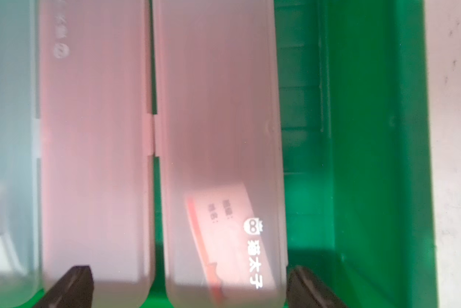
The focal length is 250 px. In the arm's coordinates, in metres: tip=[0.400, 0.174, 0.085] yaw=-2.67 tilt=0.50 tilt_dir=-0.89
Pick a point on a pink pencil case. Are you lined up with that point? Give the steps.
Pink pencil case: pixel (216, 112)
Spot straight below the gripper: (208, 237)
Offset right in the picture ≈ 0.005 m
Offset up in the picture ≈ 0.068 m
Picture right, in the arm's axes = (cos(yaw), sin(yaw)) = (cos(-2.67), sin(-2.67)) = (-0.891, -0.454)
Picture up, in the arm's axes = (-sin(yaw), cos(yaw)) = (0.454, -0.891)
Move = offset right × picture right + offset up × picture up = 0.005 × (-0.891, -0.454) + 0.068 × (0.454, -0.891) = (0.026, -0.063) m
Goal = tip + move = (0.400, 0.174) + (0.026, -0.063) = (0.426, 0.111) m
Distance to move = √(0.026² + (-0.063)²) = 0.068 m
Lined up (within 0.02 m)? 0.068 ≥ 0.02, so no
